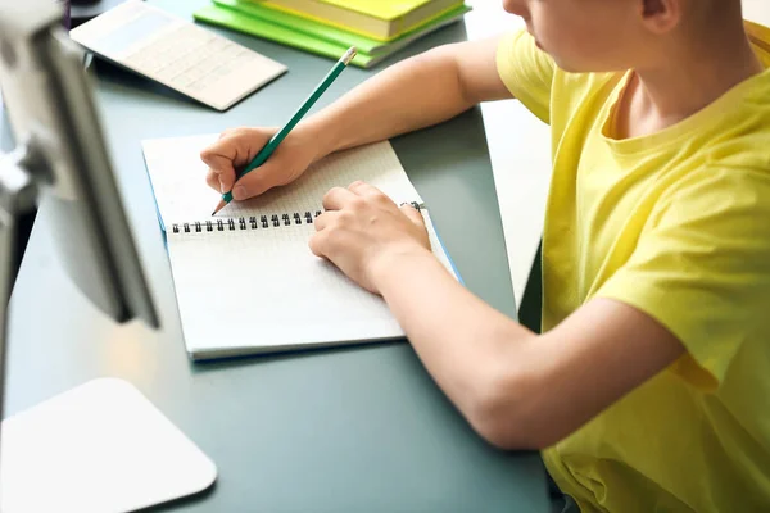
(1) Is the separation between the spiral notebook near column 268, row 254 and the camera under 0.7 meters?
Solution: No
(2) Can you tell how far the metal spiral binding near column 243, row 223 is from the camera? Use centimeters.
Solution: 113.3 centimeters
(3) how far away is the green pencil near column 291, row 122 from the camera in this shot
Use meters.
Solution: 1.172 meters
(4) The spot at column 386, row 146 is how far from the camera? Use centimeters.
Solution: 124.3 centimeters
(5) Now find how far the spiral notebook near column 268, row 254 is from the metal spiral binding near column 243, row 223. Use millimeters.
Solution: 45 millimeters
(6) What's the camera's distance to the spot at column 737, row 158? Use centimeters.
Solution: 99.8 centimeters
